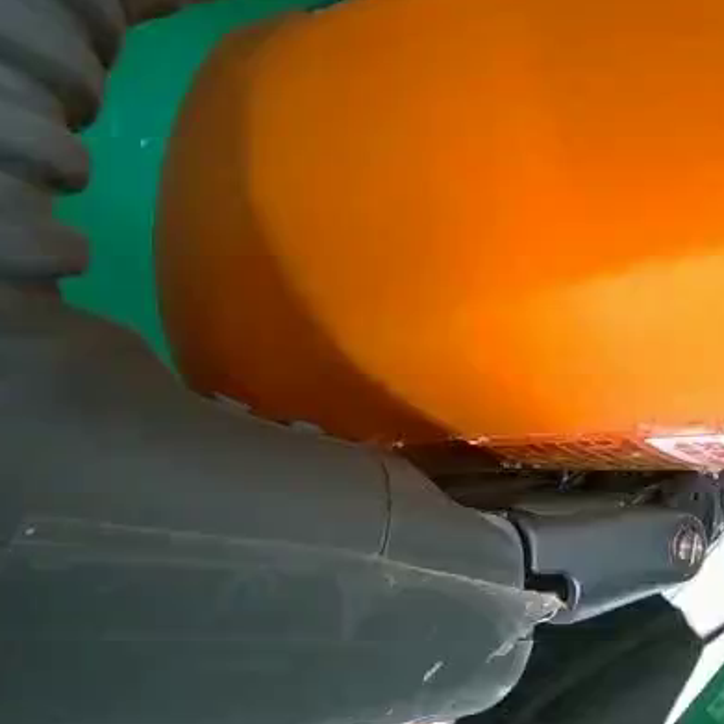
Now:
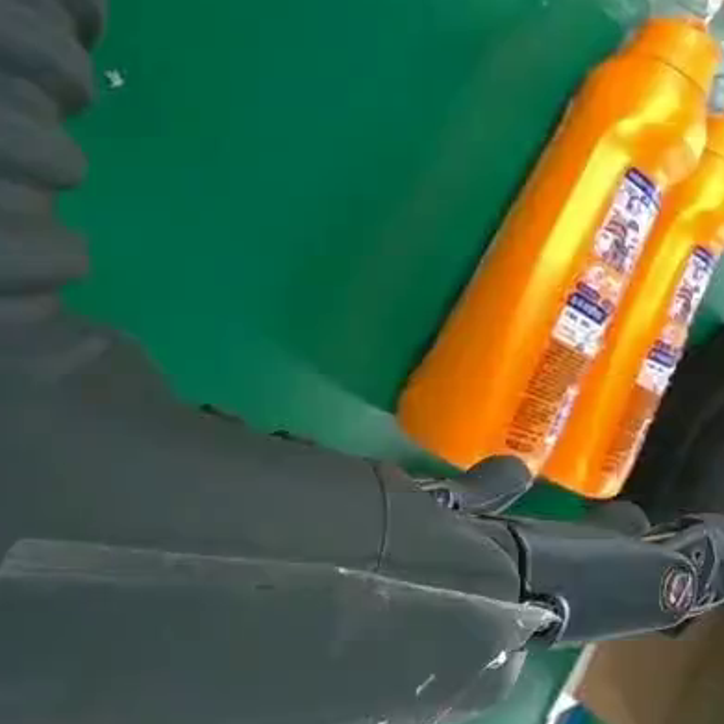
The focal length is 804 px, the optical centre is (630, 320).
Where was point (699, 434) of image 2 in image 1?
[540, 708]
